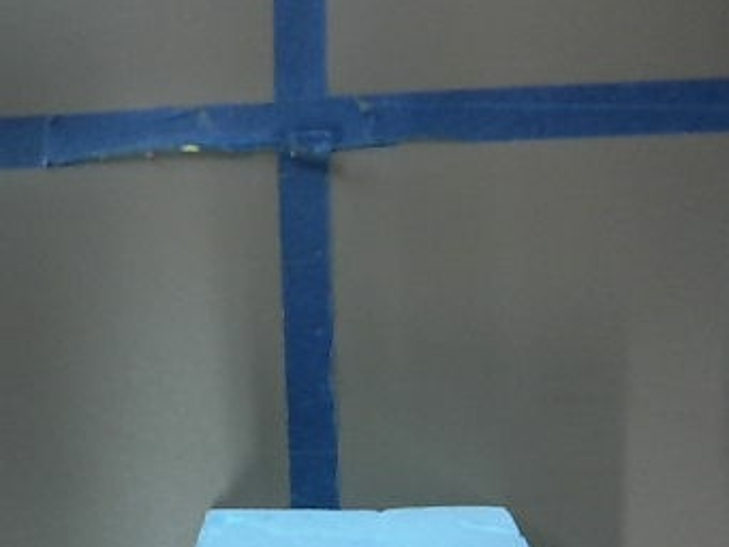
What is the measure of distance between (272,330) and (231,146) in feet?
0.121

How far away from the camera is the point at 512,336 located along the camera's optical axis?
198mm

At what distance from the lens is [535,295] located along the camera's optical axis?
0.198 metres

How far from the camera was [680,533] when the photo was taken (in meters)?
0.201

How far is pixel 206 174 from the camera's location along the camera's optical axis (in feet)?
0.640

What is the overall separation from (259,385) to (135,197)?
0.044 meters

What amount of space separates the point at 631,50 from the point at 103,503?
0.449 ft

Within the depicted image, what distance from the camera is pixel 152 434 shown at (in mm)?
198

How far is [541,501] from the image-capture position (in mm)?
200

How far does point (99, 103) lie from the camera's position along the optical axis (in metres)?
0.194

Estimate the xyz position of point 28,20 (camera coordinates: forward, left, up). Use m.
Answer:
(0.193, 0.065, 0.049)

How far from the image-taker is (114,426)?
198 millimetres

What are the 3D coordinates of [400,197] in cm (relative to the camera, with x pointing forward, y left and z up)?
(19.6, -0.7, 1.5)

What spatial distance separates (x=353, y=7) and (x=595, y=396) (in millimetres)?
89

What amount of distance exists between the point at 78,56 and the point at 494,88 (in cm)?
8.0

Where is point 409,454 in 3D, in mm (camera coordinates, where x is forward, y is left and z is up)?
(199, -9, -36)

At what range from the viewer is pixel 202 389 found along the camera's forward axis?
0.648 ft

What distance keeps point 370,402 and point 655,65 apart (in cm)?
8.4
